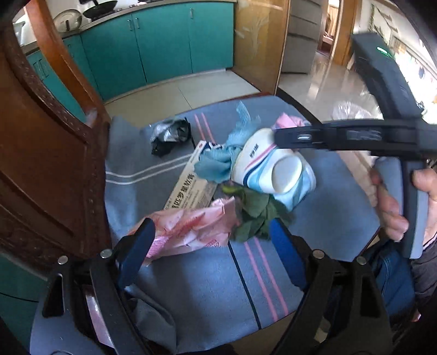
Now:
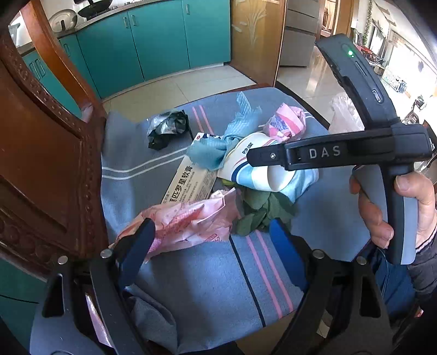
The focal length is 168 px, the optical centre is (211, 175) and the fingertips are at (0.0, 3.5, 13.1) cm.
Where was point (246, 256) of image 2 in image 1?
[244, 261]
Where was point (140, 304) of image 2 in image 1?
[141, 305]
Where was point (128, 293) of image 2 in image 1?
[129, 295]
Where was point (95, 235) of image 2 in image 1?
[99, 239]
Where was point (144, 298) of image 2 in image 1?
[145, 300]
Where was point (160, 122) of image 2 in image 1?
[163, 129]
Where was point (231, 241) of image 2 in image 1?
[229, 246]
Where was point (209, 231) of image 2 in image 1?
[209, 237]
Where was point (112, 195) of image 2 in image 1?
[115, 200]
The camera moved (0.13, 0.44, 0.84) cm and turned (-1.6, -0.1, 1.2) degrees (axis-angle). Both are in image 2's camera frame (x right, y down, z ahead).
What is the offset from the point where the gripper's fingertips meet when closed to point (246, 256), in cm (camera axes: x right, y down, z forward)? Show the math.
In image 1: (244, 261)
Lens distortion: too large to triangulate
Estimated depth ≈ 17.7 cm
Right of the camera ≈ 4.1 cm
Down from the camera ≈ 9.4 cm
Offset = (right, down, depth) - fingertips = (4.1, 9.4, 17.7) - (0.0, 3.5, 13.1) = (4.1, 5.9, 4.6) cm
Between the fingers? no
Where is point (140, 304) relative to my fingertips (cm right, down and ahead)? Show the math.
In image 1: (141, 305)
Lens distortion: too large to triangulate
Estimated depth ≈ 11.9 cm
Right of the camera ≈ -7.1 cm
Down from the camera ≈ 12.8 cm
Offset = (right, down, depth) - fingertips = (-7.1, 12.8, 11.9) - (0.0, 3.5, 13.1) = (-7.1, 9.3, -1.2) cm
Between the fingers? no
